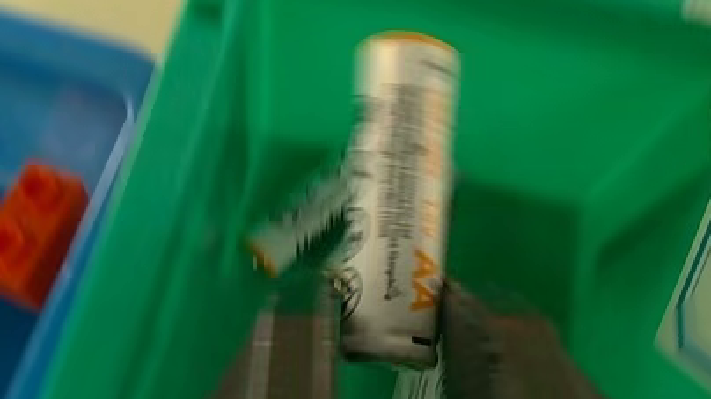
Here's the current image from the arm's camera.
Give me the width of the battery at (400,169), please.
Approx. 15 millimetres.

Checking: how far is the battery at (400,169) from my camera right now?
Approx. 105 millimetres.

